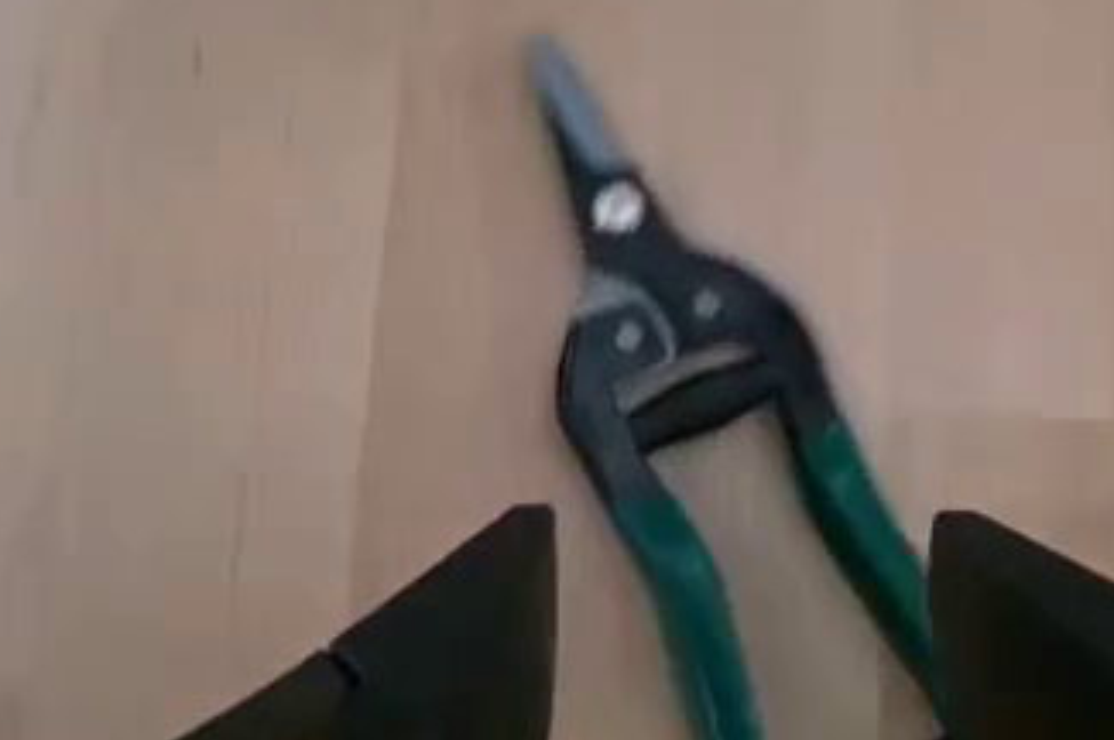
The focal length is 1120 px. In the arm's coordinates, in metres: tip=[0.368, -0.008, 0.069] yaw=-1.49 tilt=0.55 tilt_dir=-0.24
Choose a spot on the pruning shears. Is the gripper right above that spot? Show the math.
Pruning shears: at (694, 601)
Spot straight below the gripper: (623, 559)
Gap right in the picture: about 0.011 m
Gap up in the picture: about -0.007 m
Picture right, in the arm's axes = (cos(yaw), sin(yaw)) = (cos(-1.49), sin(-1.49)) = (0.081, -0.997)
Picture up, in the arm's axes = (-sin(yaw), cos(yaw)) = (0.997, 0.081)
Move = gap right * picture right + gap up * picture up = 0.011 * (0.081, -0.997) + (-0.007) * (0.997, 0.081) = (-0.006, -0.012) m
Target = tip + move = (0.368, -0.008) + (-0.006, -0.012) = (0.362, -0.020) m
Distance to move = sqrt((-0.006)^2 + (-0.012)^2) = 0.013 m
Lined up (within 0.02 m)? 0.013 < 0.02, so yes
